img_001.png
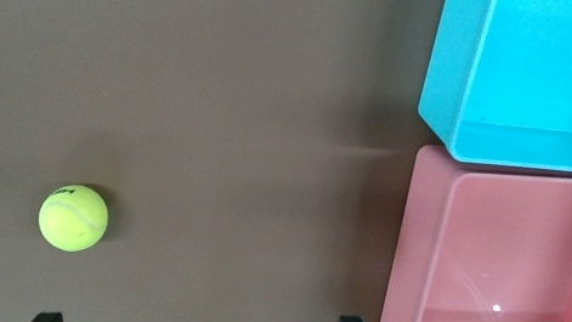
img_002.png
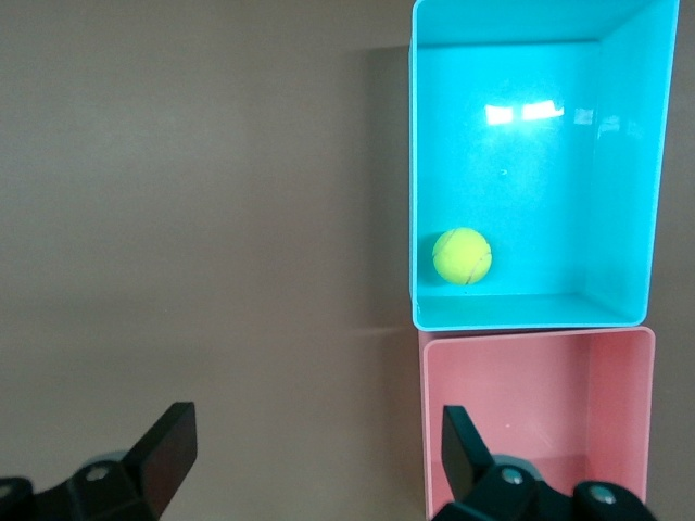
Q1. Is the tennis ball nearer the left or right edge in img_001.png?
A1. Left

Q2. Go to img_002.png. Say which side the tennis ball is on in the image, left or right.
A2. Right

